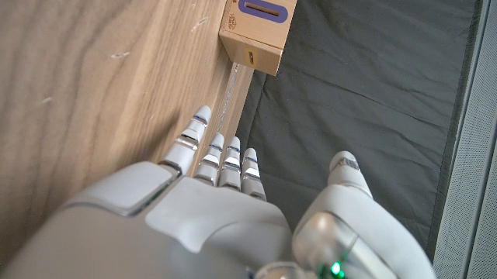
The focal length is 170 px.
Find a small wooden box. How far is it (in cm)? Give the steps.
Location: (256, 22)
Endpoints: (222, 21), (286, 38)
Span in pixels = √((286 - 222)² + (38 - 21)²) = 66 px
True span ≈ 8.8 cm
Depth = focal length × true span / span in pixels = 170 × 8.8 / 66 = 22.7 cm
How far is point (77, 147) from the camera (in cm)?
9.4
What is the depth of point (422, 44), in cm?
72.4
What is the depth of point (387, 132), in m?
0.679
